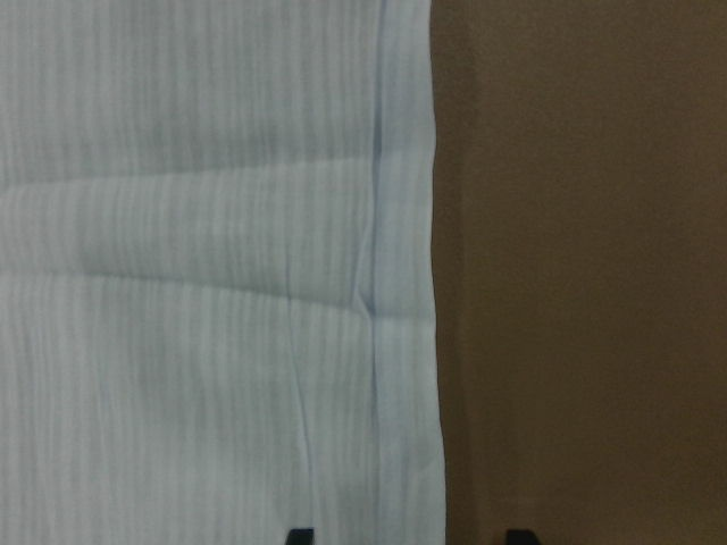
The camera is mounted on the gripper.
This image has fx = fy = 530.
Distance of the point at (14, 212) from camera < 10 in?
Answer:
Yep
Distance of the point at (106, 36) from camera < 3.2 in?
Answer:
Nope
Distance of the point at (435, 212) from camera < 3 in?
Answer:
Nope
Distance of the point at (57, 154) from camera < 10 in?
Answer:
Yep
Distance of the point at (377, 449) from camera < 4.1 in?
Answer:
Nope
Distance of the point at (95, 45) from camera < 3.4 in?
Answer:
Nope
